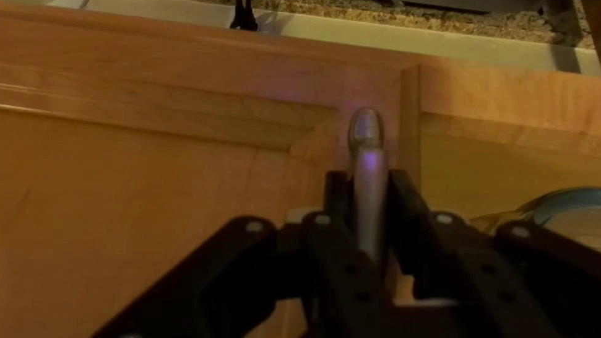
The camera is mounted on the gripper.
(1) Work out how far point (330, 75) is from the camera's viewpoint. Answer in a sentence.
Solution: The camera sees point (330, 75) at a depth of 21.8 cm.
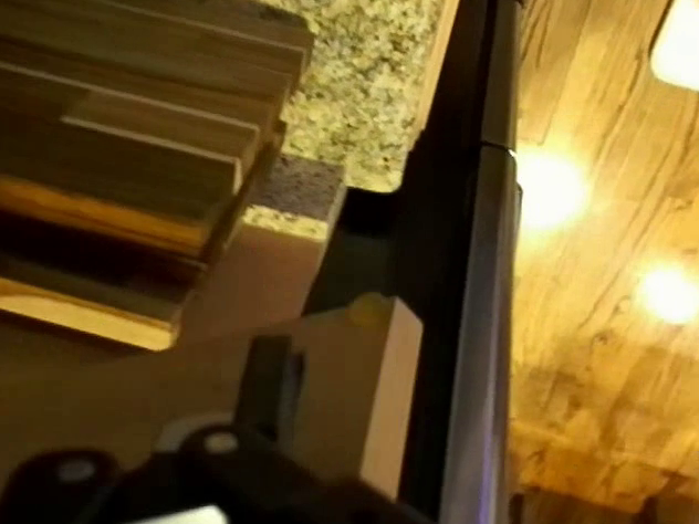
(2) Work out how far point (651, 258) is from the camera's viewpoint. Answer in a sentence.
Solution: The camera sees point (651, 258) at a depth of 178.3 cm.
